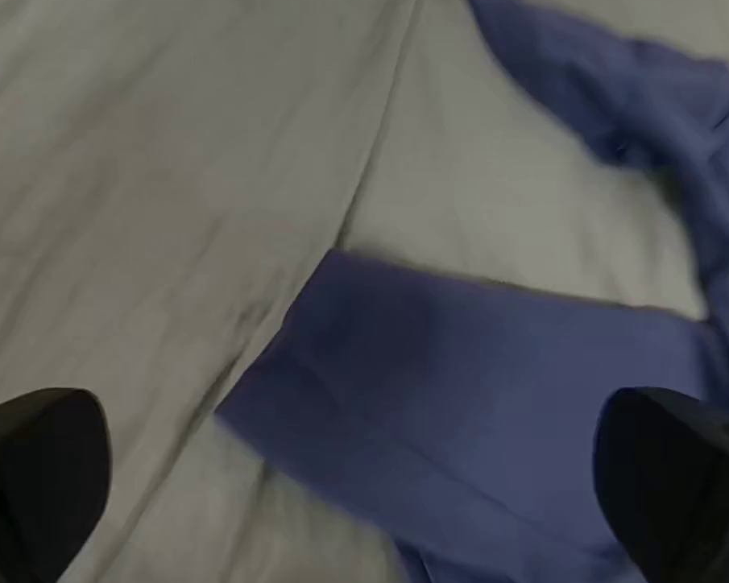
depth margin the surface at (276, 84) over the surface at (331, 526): 0.038 m.
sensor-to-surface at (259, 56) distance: 0.191 m.
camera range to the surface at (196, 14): 0.191 m.
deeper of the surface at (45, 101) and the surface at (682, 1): The surface at (682, 1).
